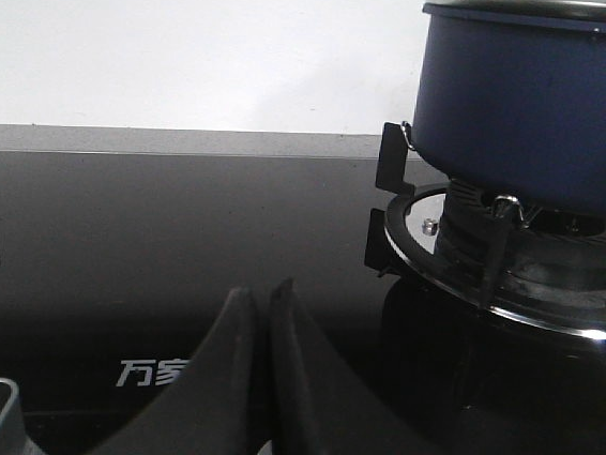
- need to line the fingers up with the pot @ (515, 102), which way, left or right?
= right
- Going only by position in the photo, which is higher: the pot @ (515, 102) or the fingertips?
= the pot @ (515, 102)
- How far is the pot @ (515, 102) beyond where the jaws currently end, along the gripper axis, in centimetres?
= 13.7
